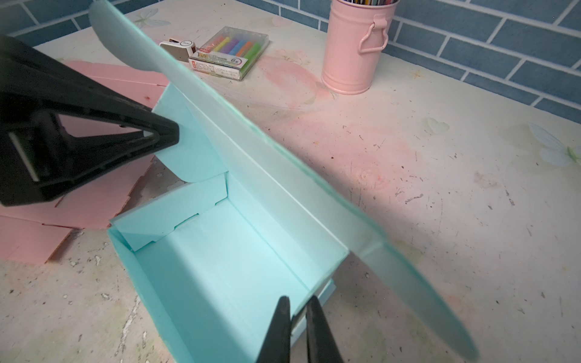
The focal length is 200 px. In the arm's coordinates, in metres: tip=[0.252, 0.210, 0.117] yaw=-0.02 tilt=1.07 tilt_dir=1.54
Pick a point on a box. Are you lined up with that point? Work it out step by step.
Box: pixel (224, 58)
Going straight down, the gripper lands at: (291, 323)
Gap right in the image: about -0.121 m
Gap up in the image: about 0.383 m
Image right, in the arm's axes = (cos(yaw), sin(yaw)) = (cos(-0.02), sin(-0.02)) = (1.000, -0.020)
Image up, in the arm's axes = (-sin(yaw), cos(yaw)) = (0.020, 1.000)
Move = gap right * image right + gap up * image up = -0.121 * (1.000, -0.020) + 0.383 * (0.020, 1.000) = (-0.113, 0.385) m
New position = tip + move = (0.252, 0.210) + (-0.113, 0.385) = (0.139, 0.595) m
Length of the move = sqrt((-0.113)^2 + 0.385^2) = 0.401 m
Lined up (within 0.02 m)? 0.401 >= 0.02, so no
